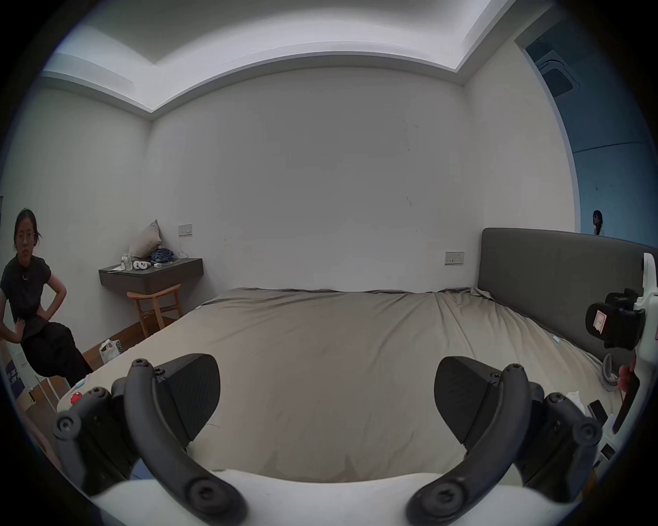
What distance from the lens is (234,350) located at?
645 millimetres

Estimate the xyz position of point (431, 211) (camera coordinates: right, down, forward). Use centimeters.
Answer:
(73.1, -37.9, 124.7)

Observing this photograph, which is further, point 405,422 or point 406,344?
point 406,344

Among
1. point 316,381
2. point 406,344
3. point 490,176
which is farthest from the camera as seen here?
point 490,176

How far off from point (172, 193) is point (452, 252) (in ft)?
7.943

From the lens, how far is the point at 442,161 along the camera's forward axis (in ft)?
3.829

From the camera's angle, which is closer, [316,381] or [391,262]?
[316,381]

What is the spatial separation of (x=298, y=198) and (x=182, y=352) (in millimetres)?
1138

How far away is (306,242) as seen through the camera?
4.424 feet

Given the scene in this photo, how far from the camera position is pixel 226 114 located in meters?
1.185

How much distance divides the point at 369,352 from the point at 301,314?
458mm

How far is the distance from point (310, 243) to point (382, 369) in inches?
38.15

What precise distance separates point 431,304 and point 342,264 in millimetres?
654

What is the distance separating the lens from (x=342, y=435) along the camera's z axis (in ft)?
1.081

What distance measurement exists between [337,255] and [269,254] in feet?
1.620

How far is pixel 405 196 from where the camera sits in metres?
1.244

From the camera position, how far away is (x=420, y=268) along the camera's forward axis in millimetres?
1326

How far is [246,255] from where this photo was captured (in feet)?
4.577

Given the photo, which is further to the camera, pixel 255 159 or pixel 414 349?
pixel 255 159

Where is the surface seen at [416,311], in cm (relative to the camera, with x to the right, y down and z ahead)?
(48.8, 26.9, 100.3)

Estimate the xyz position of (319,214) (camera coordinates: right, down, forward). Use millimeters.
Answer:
(-69, -336, 1308)

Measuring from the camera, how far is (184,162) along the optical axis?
4.191 ft

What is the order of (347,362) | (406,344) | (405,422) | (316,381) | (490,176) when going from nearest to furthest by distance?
(405,422) < (316,381) < (347,362) < (406,344) < (490,176)
